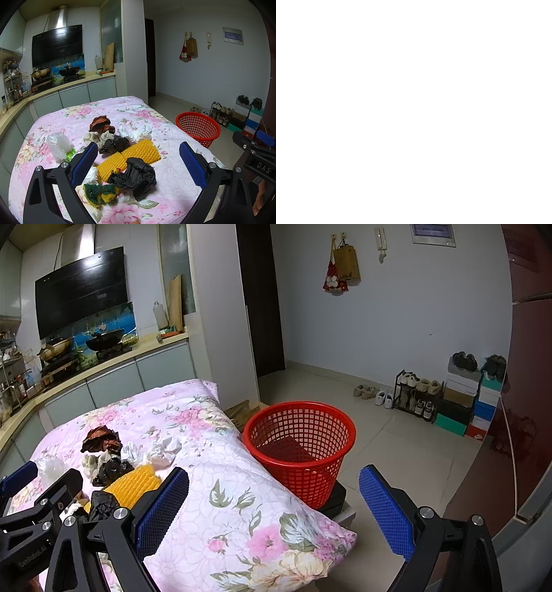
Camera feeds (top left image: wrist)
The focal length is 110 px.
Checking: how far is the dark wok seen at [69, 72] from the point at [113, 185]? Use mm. 1419 mm.
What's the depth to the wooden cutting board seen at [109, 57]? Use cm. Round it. 125 cm.
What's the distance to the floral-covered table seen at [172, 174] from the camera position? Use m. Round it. 0.20 m.
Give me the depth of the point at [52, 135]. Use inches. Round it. 8 in.
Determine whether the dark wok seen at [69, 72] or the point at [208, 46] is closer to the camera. The dark wok seen at [69, 72].
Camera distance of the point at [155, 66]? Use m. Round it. 2.45 m.
